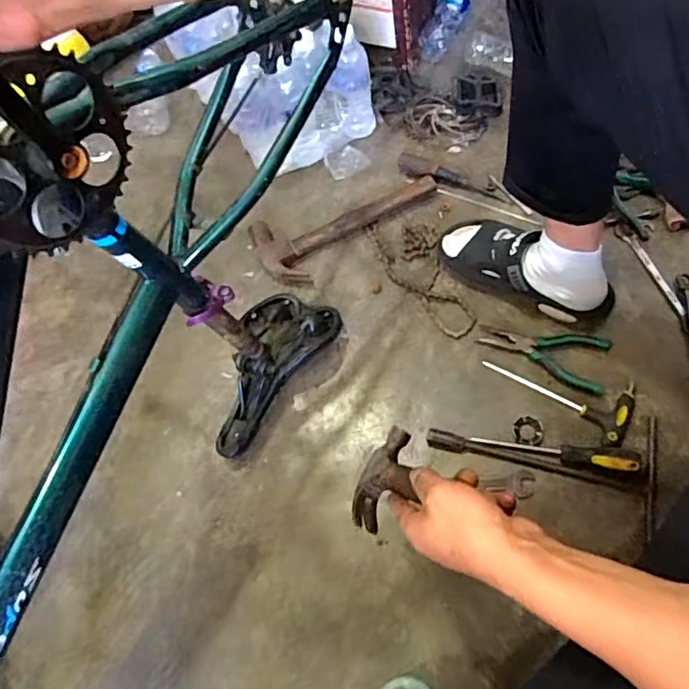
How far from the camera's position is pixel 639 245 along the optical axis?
0.865 m

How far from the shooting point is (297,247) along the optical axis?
945 millimetres

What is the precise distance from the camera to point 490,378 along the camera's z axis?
2.714 feet

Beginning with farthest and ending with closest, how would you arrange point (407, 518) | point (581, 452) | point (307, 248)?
point (307, 248)
point (581, 452)
point (407, 518)

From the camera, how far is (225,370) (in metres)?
0.903

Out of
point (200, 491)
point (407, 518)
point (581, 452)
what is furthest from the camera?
point (200, 491)

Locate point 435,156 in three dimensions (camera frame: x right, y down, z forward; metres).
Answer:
(0.168, -0.344, 1.006)

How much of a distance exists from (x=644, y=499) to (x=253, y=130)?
2.608 feet

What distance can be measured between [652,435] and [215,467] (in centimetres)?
58.5

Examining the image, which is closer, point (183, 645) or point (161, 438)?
point (183, 645)

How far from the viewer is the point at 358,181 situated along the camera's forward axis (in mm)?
1013

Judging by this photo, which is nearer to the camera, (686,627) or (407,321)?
(686,627)

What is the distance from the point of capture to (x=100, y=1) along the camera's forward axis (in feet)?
0.931

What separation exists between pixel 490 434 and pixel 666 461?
0.232m

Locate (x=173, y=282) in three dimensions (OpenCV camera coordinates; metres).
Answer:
(-0.166, -0.068, 0.606)

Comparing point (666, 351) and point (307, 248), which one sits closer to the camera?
point (666, 351)

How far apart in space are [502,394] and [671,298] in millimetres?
304

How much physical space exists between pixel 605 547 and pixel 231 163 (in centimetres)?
84.2

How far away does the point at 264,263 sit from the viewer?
0.945m

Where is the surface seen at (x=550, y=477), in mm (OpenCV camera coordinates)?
(271, 166, 759)

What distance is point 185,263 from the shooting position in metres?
0.616

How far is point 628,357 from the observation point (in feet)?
2.629

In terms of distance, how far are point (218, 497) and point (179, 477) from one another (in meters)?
0.061
